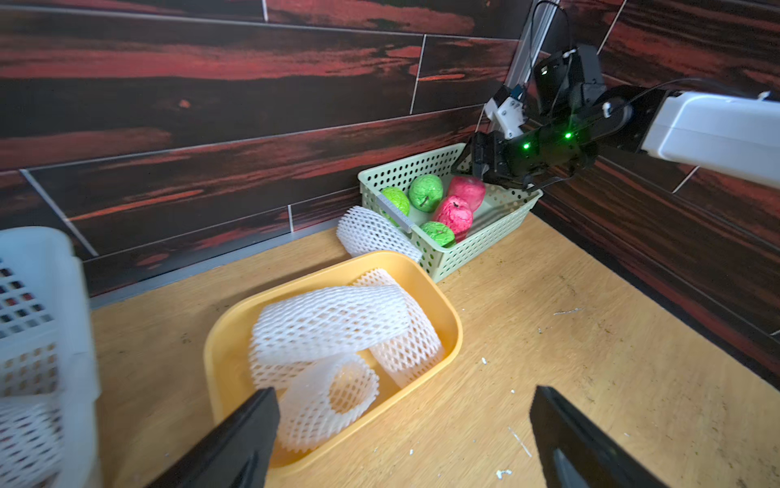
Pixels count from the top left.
Centering the tool tip on the yellow tray located at 230,367 calls for a sideways translation of 173 millimetres to the left.
Depth-wise, along the approach, the yellow tray located at 230,367 lies in front of the fingers by 135 millimetres.
